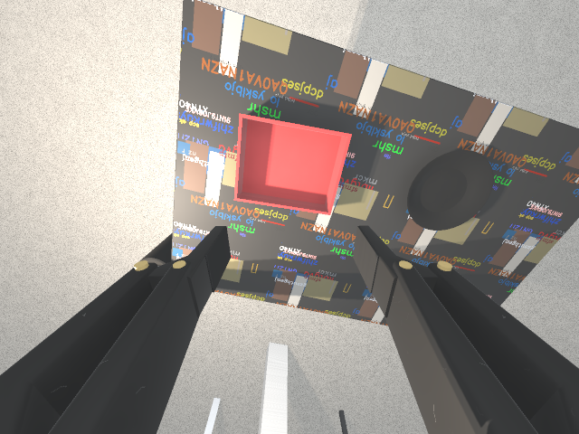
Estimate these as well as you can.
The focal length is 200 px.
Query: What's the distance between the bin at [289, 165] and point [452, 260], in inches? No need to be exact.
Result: 19 in
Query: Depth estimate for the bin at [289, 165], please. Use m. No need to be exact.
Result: 0.42 m
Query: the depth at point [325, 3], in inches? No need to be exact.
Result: 35 in
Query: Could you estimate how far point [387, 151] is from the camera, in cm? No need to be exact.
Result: 42 cm
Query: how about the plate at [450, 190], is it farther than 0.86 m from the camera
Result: no
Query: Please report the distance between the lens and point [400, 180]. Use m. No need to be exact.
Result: 0.44 m
